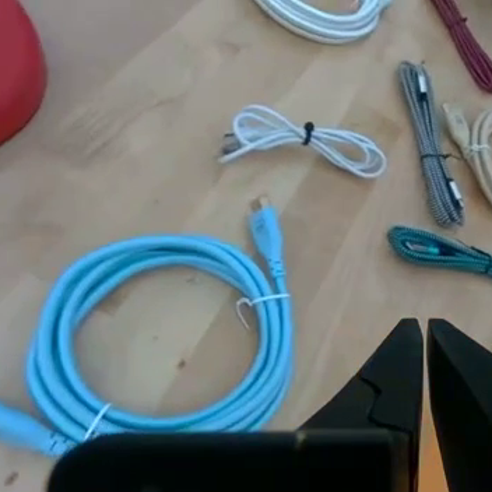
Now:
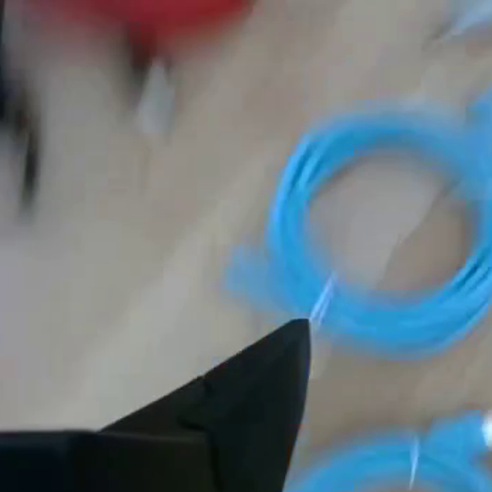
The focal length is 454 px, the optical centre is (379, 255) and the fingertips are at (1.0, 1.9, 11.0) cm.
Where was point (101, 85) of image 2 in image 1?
out of view
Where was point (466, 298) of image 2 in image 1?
[251, 402]
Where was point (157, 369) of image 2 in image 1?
out of view
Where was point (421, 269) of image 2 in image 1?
[207, 381]
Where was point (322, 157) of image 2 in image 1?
[92, 280]
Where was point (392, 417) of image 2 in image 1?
out of view
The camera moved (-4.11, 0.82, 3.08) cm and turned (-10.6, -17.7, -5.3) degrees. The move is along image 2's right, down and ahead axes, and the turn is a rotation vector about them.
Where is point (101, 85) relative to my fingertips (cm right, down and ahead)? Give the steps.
Match in image 1: out of view, so can't triangulate
Estimated depth ≈ 23.6 cm
Right of the camera ≈ -14.7 cm
Down from the camera ≈ -8.9 cm
From the fingertips = (right, down, depth) - fingertips = (-14.7, -8.9, 23.6) - (1.0, 1.9, 11.0) = (-15.7, -10.8, 12.6) cm
If I closed now, would that point be between the fingertips? no
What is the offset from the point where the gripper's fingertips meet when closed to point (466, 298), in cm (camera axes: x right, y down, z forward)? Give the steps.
Match in image 1: (251, 402)
Lens distortion: small
With the camera's turn undone = (251, 402) rotated by (10.6, 17.7, 5.3) degrees = (389, 304)
Parallax in x = 389 - 466 = -77 px
Pixels from centre = 389 - 379 = 10 px
Depth = (focal length × move right - pixels from centre × move ahead) / parallax = (454 × (-4.11) - 10 × 3.08) / (-77) = (-1865.94 - 30.8) / (-77) = -1896.74 / (-77) = 24.6 cm
Right of the camera = (x - centre x) × depth / focal length = (466 - 379) × 24.6 / 454 = 4.7 cm
Down from the camera = (y - centre y) × depth / focal length = (298 - 255) × 24.6 / 454 = 2.3 cm
From the fingertips = (right, down, depth) - fingertips = (4.7, 2.3, 24.6) - (1.0, 1.9, 11.0) = (3.7, 0.4, 13.6) cm
If I closed now, would that point be between the fingertips? no
